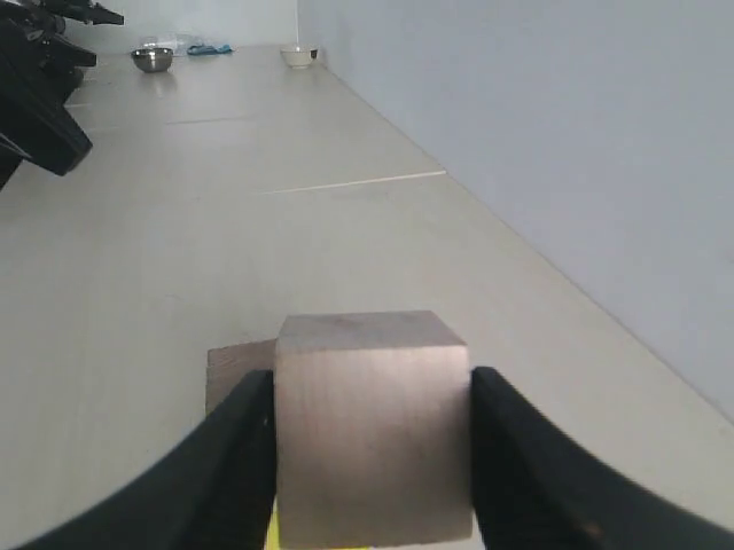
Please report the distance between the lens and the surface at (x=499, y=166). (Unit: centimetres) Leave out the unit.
75
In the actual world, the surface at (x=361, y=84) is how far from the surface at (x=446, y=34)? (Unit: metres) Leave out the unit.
0.48
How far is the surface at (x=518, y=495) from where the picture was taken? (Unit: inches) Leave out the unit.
3
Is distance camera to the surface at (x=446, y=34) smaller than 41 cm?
No.
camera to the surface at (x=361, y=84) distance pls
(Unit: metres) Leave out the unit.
1.30
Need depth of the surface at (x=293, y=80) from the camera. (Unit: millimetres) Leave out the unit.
1506
